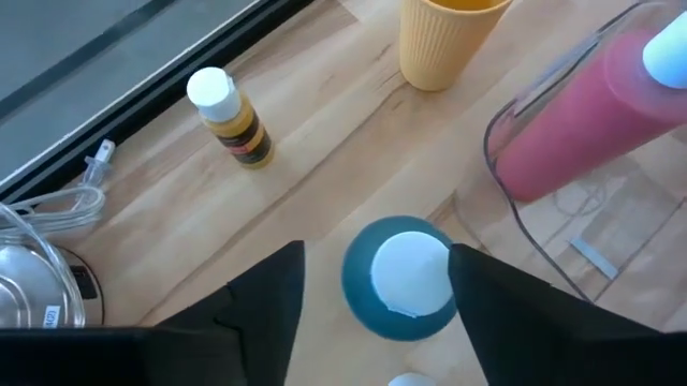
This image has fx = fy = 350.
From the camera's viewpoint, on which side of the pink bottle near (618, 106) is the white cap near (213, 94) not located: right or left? Right
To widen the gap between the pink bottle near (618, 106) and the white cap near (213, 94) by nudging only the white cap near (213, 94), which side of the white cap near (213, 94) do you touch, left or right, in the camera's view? Right
